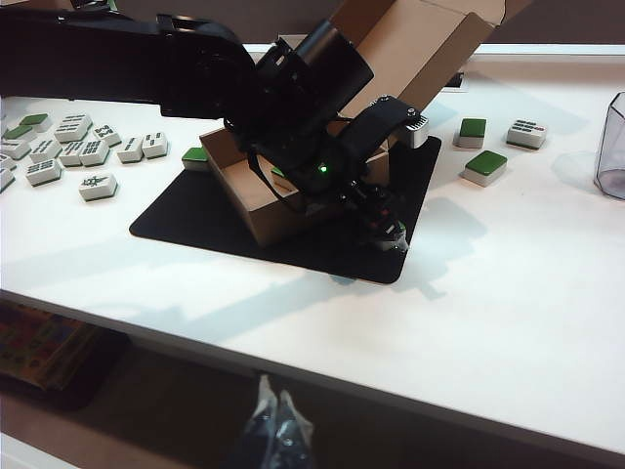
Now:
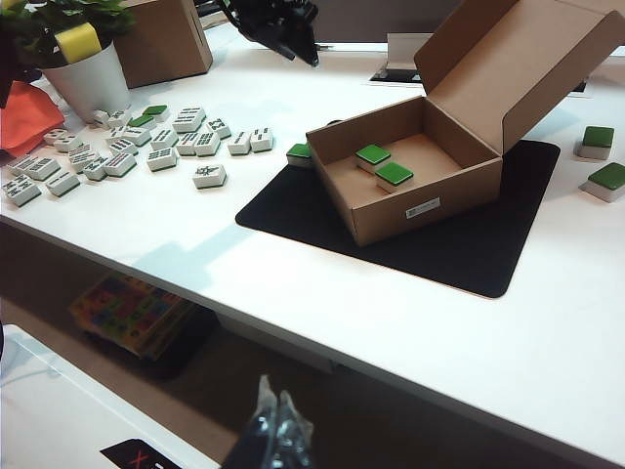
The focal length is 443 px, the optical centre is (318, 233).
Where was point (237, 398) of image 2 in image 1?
[157, 417]
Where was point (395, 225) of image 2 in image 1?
[295, 223]
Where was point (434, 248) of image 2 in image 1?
[333, 243]
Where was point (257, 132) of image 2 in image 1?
[149, 137]
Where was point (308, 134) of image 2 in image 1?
[201, 137]
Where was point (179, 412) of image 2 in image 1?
[93, 442]
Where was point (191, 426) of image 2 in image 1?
[109, 454]
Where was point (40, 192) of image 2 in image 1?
out of view
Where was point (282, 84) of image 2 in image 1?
hidden
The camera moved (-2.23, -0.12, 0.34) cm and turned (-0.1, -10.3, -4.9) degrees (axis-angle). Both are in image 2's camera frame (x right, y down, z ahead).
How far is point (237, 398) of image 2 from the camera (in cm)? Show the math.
Match in image 1: (157, 417)
Lens distortion: small
With the camera's turn undone = (157, 417) rotated by (0.1, 10.3, 4.9) degrees = (228, 397)
Parallax in x = 228 - 237 = -9 px, too small to triangulate
Depth by eye ≈ 127.1 cm
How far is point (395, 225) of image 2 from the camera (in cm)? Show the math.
Match in image 1: (295, 223)
Lens distortion: small
With the camera's turn undone = (295, 223) rotated by (0.1, 10.3, 4.9) degrees = (376, 224)
Parallax in x = 376 - 395 = -19 px
Pixels from centre = 376 - 318 = 58 px
Depth = (focal length · move right - pixels from centre · move ahead) / parallax = (443 · (-2.23) - 58 · 0.34) / (-19) = (-987.89 - 19.72) / (-19) = -1007.61 / (-19) = 53.0 cm
